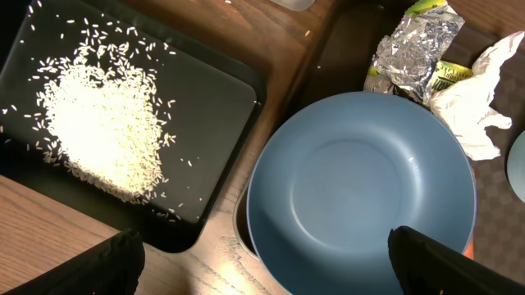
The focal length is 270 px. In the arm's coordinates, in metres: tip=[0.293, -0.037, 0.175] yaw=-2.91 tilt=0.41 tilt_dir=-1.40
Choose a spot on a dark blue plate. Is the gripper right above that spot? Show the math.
Dark blue plate: at (363, 172)
Going straight down, the gripper lands at: (259, 178)
Offset right in the image: about 0.108 m
Offset up in the image: about 0.001 m
Image right, in the arm's axes = (cos(yaw), sin(yaw)) = (cos(-2.91), sin(-2.91)) = (-0.973, -0.230)
Image up, in the arm's axes = (-sin(yaw), cos(yaw)) = (0.230, -0.973)
Move = offset right * image right + offset up * image up = 0.108 * (-0.973, -0.230) + 0.001 * (0.230, -0.973) = (-0.105, -0.026) m
Goal = tip + move = (0.293, -0.037) + (-0.105, -0.026) = (0.188, -0.063) m
Length of the move = sqrt((-0.105)^2 + (-0.026)^2) = 0.108 m
Lined up (within 0.02 m)? 0.108 >= 0.02, so no
